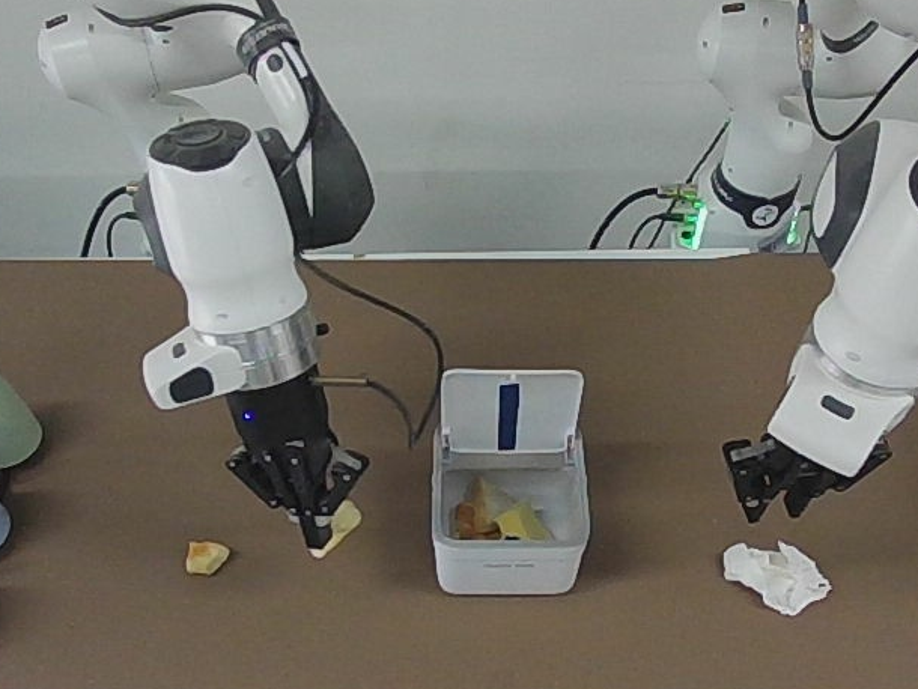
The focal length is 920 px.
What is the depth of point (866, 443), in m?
0.595
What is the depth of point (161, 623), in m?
0.931
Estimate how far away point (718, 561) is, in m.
0.980
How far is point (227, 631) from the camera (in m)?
0.926
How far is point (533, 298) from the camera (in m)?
1.207
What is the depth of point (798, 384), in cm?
61.3
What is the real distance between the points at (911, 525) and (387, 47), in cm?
122.7
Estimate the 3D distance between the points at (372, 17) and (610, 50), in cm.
43.6
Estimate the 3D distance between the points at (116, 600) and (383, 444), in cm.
32.7
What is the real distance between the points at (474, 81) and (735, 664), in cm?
124.4
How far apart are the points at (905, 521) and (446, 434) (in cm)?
51.7
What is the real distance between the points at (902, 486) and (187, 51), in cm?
96.8
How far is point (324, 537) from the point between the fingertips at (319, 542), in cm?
1.9
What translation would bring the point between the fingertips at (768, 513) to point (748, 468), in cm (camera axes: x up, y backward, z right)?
4.2, 8.4, -4.1
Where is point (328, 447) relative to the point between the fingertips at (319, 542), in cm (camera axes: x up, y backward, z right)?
8.5, 7.9, 2.1
